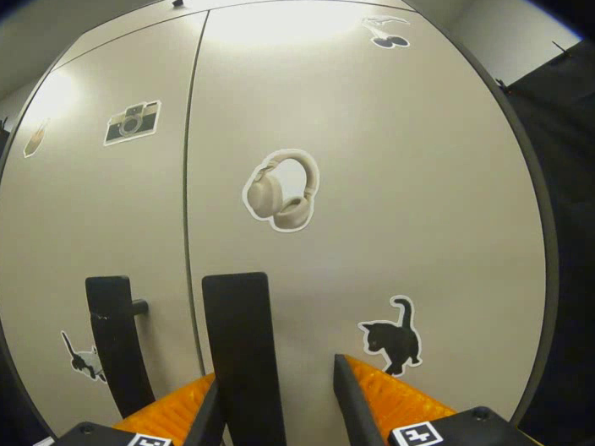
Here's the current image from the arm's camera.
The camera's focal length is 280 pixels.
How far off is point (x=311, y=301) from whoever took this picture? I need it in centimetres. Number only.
14.7
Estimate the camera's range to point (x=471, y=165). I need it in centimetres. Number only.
16.6
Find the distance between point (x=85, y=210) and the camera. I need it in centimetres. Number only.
15.8
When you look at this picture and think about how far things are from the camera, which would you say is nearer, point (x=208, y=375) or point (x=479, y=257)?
point (x=208, y=375)
